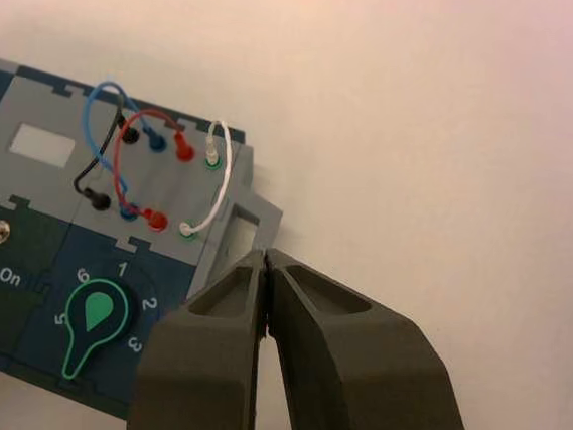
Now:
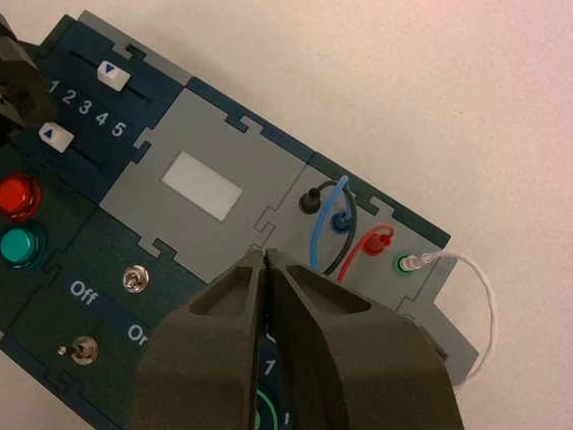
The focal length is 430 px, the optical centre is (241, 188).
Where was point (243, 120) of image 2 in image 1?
[67, 88]
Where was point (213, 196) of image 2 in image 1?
[53, 151]
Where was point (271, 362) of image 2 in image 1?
[123, 264]
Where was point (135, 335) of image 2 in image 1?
[6, 277]
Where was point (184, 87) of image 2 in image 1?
[15, 74]
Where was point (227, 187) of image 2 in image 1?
[63, 142]
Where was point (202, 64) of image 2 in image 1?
[49, 70]
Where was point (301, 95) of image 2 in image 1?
[136, 74]
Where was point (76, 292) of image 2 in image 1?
out of view
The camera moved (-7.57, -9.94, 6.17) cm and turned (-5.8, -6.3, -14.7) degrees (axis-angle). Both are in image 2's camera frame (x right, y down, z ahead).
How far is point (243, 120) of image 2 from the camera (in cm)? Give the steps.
In image 1: (67, 88)
Lens distortion: small
With the camera's turn undone = (67, 88) rotated by (5.8, 6.3, 14.7) degrees = (151, 10)
Disparity in y = 10 - 120 = -110 px
Pixels from centre = 10 - 188 = -178 px
Depth = (focal length · move down - pixels from centre · move ahead) / disparity = (430 · (-9.94) - (-178) · 6.17) / (-110) = (-4274.2 - (-1098.26)) / (-110) = -3175.94 / (-110) = 28.9 cm
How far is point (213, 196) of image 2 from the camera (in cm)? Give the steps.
In image 1: (53, 151)
Lens distortion: small
With the camera's turn undone = (53, 151) rotated by (5.8, 6.3, 14.7) degrees = (124, 69)
Disparity in y = 69 - 196 = -127 px
Pixels from centre = 69 - 188 = -119 px
Depth = (focal length · move down - pixels from centre · move ahead) / disparity = (430 · (-9.94) - (-119) · 6.17) / (-127) = (-4274.2 - (-734.23)) / (-127) = -3539.97 / (-127) = 27.9 cm
